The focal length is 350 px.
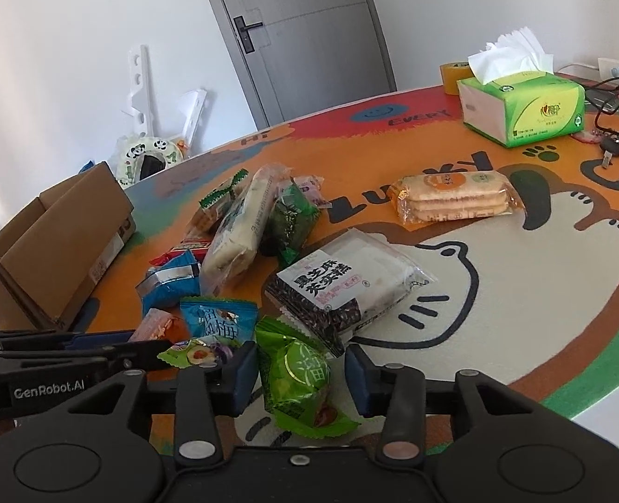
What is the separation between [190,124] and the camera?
1750 mm

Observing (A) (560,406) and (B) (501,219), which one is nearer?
(A) (560,406)

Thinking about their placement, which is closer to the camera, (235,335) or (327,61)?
(235,335)

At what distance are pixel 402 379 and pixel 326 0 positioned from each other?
2077mm

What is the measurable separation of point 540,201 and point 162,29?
6.653 feet

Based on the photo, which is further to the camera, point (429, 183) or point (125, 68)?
point (125, 68)

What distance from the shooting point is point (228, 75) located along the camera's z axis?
5.711 feet

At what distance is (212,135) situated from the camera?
1.911m

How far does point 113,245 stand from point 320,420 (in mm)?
330

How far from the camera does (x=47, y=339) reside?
0.545 feet

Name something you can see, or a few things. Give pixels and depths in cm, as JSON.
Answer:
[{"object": "green plum packet", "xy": [297, 375], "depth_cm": 12.0}, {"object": "black sesame cake pack", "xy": [337, 282], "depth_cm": 17.3}]

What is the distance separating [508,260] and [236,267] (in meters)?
0.172

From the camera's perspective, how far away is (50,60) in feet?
4.697

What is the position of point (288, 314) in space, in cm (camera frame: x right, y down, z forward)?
(-1.1, 3.3, 17.8)

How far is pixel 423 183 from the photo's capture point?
0.778ft

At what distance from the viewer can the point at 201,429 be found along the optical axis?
61mm

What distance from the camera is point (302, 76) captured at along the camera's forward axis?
1.811 meters

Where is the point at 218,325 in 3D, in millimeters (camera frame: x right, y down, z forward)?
(-51, 42, 188)
